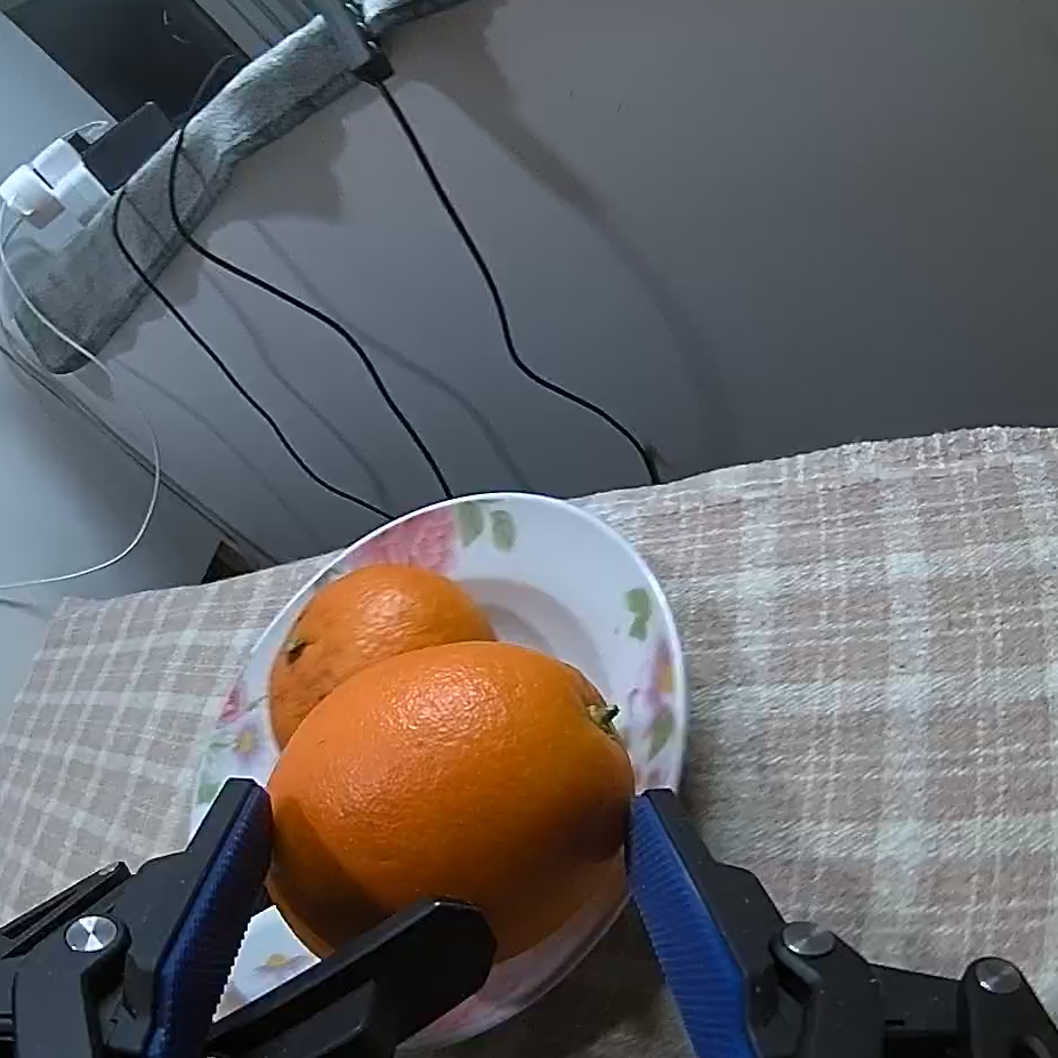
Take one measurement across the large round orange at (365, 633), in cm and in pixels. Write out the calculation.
Actual size ~ 6.2 cm
Edges: (269, 682), (458, 586)
Size in pixels = sqrt((458 - 269)**2 + (682 - 586)**2) = 212 px
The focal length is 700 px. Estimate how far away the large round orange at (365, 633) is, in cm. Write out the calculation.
Distance from the camera = focal length * actual size / size in pixels = 700 * 6.2 / 212 = 20.5 cm
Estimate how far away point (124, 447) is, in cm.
62.1
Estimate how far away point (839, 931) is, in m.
0.133
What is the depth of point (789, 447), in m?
0.413
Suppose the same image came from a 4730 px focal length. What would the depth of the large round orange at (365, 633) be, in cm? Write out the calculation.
Distance from the camera = focal length * actual size / size in pixels = 4730 * 6.2 / 212 = 138.3 cm
